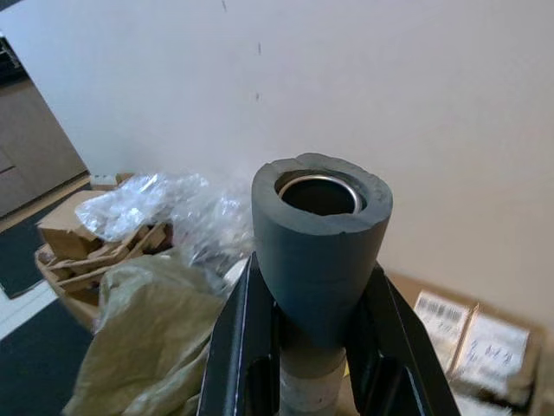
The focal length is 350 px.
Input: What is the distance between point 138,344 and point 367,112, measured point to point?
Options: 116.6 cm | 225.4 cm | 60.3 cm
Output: 60.3 cm
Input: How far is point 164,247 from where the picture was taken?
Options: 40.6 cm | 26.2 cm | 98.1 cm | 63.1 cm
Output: 98.1 cm
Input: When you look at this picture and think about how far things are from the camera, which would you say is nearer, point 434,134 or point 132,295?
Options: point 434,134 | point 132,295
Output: point 434,134
